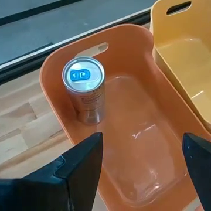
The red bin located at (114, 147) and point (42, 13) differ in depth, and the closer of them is the red bin located at (114, 147).
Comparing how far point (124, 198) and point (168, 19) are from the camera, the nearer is point (124, 198).
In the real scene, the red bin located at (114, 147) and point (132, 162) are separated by 1.7 in, point to point.
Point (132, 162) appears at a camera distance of 12.9 in.
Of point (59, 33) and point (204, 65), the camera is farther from point (59, 33).
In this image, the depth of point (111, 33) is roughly 11.8 in.
